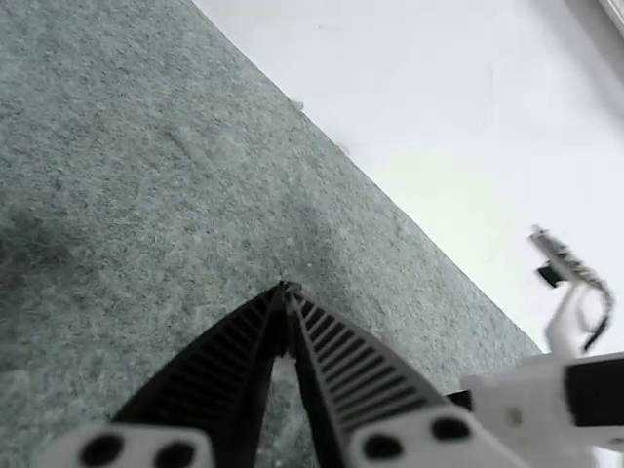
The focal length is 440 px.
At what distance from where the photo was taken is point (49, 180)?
0.202 meters

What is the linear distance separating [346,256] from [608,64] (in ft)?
0.876

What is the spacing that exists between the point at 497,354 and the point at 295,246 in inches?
10.59

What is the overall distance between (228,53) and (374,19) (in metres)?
0.130

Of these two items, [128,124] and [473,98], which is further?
[473,98]

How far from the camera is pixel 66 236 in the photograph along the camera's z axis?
193 millimetres

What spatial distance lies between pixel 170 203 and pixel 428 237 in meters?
0.316

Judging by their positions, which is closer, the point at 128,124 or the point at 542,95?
the point at 128,124

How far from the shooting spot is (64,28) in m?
0.263

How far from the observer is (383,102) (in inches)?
16.33

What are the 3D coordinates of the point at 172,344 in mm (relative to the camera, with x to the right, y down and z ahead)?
(-63, 50, 199)

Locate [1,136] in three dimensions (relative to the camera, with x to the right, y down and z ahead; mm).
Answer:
(-139, -44, 197)

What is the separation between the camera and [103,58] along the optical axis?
0.272 metres

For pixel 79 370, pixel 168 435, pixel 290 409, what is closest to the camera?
pixel 168 435

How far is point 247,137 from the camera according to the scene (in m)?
0.337

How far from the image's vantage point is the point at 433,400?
0.077 meters

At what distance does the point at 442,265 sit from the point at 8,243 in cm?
39.3

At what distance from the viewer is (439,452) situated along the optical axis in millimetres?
64

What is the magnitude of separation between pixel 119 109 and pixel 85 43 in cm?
5.1

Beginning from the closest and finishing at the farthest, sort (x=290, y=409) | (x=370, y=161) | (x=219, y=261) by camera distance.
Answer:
(x=290, y=409), (x=219, y=261), (x=370, y=161)

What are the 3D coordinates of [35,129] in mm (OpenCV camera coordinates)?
(-133, -51, 212)

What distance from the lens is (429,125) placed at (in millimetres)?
418

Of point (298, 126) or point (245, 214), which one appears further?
point (298, 126)
